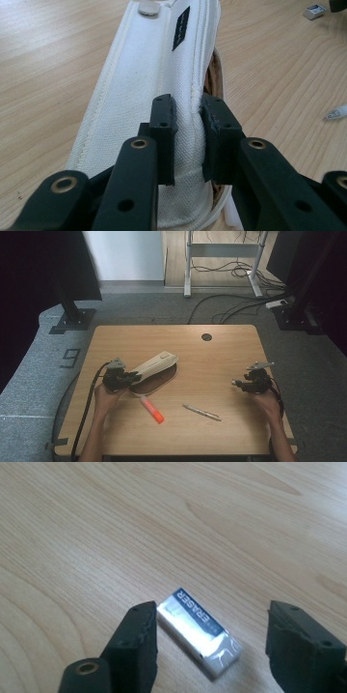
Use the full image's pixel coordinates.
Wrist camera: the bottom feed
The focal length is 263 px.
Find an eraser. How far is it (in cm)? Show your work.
Location: (198, 631)
Edges: (167, 597), (230, 665)
Apparent size = sqrt((230 - 167)^2 + (665 - 597)^2) = 93 px
Physical size: about 4.3 cm
Distance from the camera = focal length * physical size / apparent size = 263 * 4.3 / 93 = 12.2 cm
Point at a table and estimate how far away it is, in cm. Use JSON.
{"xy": [56, 535], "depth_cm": 15.7}
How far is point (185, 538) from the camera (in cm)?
15.6
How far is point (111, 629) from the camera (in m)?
0.13
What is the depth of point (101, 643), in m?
0.13
